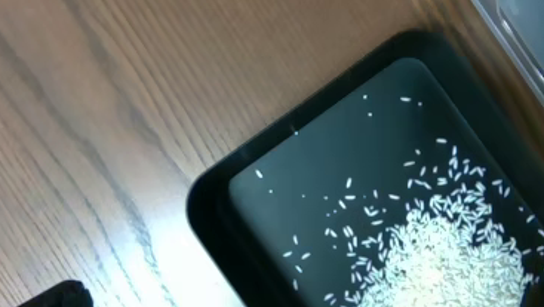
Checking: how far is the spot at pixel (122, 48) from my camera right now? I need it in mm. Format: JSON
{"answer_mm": 340}
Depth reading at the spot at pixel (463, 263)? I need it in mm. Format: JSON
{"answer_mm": 310}
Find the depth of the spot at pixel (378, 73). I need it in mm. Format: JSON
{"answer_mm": 315}
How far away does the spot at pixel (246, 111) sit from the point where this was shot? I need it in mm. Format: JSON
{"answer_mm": 330}
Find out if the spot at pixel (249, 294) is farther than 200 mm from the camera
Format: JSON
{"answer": true}
